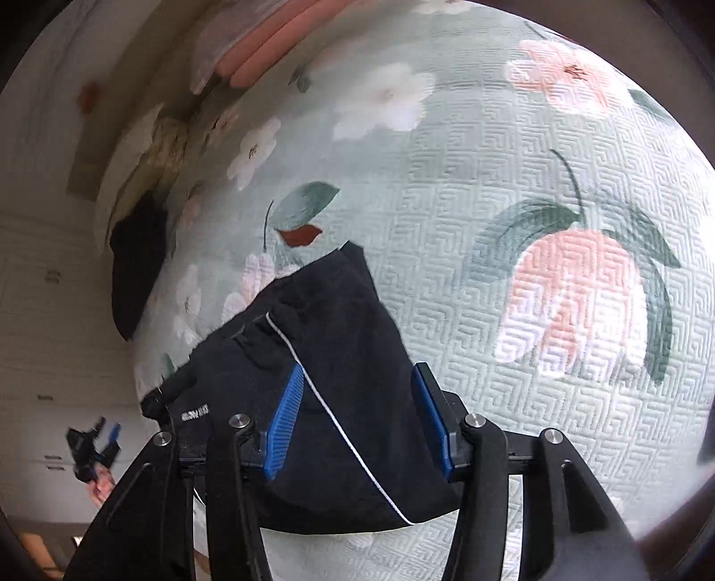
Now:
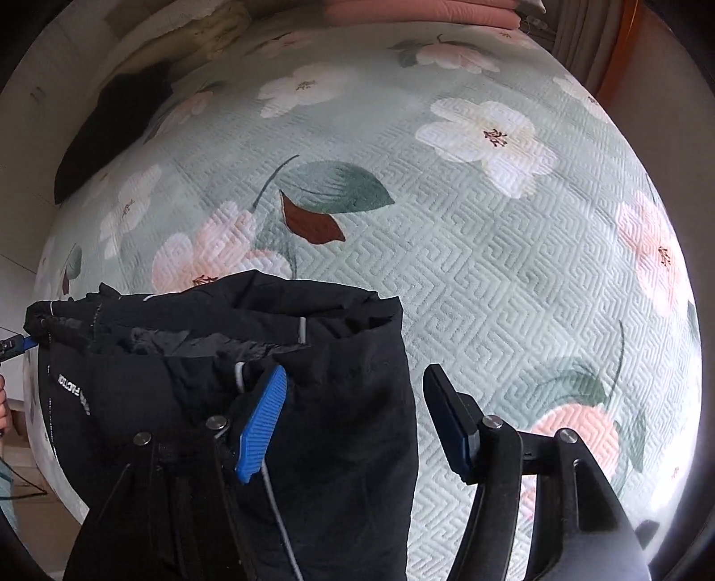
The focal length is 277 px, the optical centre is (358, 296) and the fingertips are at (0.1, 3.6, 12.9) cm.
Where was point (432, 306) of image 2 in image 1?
[390, 235]
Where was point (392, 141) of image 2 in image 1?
[321, 152]
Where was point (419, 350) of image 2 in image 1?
[394, 266]
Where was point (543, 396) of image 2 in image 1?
[508, 245]
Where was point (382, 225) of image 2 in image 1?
[338, 208]
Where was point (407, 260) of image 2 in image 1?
[362, 218]
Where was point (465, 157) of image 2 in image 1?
[370, 127]
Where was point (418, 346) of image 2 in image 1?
[392, 264]
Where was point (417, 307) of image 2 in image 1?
[381, 242]
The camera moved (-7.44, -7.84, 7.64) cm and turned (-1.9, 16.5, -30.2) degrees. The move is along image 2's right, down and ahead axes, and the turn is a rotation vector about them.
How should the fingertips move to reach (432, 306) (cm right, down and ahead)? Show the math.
Same point in image 1: (390, 235)
Lens distortion: small
With the camera's turn undone = (390, 235) rotated by (1.9, -16.5, 30.2) degrees = (342, 230)
Disparity in x = 342 - 432 = -90 px
Pixels from centre = 342 - 358 = -16 px
Depth = (focal length * move right - pixels from centre * move ahead) / disparity = (277 * (-7.44) - (-16) * 7.64) / (-90) = (-2060.88 - (-122.24)) / (-90) = -1938.64 / (-90) = 21.5 cm
Right of the camera ~ 6.0 cm
Down from the camera ~ 0.8 cm
From the fingertips = (right, down, depth) - fingertips = (6.0, 0.8, 21.5) - (0.1, 3.6, 12.9) = (5.9, -2.8, 8.6) cm
Between the fingers? no
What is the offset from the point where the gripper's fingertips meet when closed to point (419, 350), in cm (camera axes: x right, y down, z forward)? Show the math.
Same point in image 1: (394, 266)
Lens distortion: small
With the camera's turn undone = (394, 266) rotated by (1.9, -16.5, 30.2) degrees = (330, 259)
Disparity in y = 259 - 350 = -91 px
Pixels from centre = 259 - 296 = -37 px
Depth = (focal length * move down - pixels from centre * move ahead) / disparity = (277 * (-7.84) - (-37) * 7.64) / (-91) = (-2171.68 - (-282.68)) / (-91) = -1889 / (-91) = 20.8 cm
Right of the camera ~ 4.8 cm
Down from the camera ~ 4.2 cm
From the fingertips = (right, down, depth) - fingertips = (4.8, 4.2, 20.8) - (0.1, 3.6, 12.9) = (4.7, 0.6, 7.9) cm
Between the fingers? no
